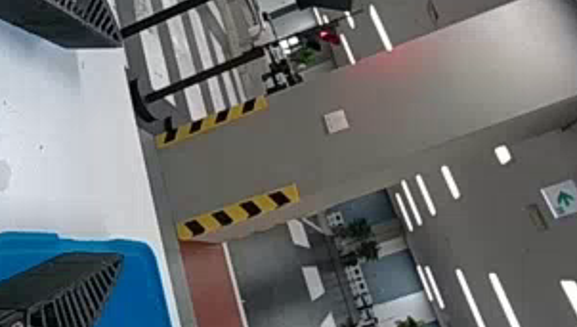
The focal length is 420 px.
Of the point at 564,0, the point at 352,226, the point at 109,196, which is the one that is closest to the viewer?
the point at 109,196

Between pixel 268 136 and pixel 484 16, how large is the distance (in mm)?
1502

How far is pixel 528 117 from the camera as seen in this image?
95.68 inches

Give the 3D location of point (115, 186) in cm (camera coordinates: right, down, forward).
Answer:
(-25.5, 3.4, 60.0)

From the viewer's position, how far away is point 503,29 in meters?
2.486

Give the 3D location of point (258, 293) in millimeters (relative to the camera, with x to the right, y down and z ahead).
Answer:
(-286, 1225, 3952)

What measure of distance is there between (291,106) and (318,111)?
176 millimetres

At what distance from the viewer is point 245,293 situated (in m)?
3.563

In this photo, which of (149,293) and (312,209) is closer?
(149,293)

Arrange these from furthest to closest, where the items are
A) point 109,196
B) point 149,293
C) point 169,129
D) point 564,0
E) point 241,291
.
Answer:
point 241,291
point 169,129
point 564,0
point 109,196
point 149,293

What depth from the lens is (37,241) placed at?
12.56 inches

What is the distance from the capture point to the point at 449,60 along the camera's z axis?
2503 mm

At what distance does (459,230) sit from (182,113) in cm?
533.3

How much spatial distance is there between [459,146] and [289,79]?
6.339 meters

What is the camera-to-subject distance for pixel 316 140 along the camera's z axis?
253.1 centimetres

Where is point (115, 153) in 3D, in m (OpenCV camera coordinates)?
(-0.270, -0.015, 0.633)

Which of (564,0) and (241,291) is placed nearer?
(564,0)

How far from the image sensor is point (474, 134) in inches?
95.95

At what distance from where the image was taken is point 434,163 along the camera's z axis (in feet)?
9.265

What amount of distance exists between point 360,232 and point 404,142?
9.198m

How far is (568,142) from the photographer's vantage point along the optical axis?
3.038 m

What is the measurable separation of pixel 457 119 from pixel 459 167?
11.688 ft

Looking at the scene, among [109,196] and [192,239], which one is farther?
[192,239]
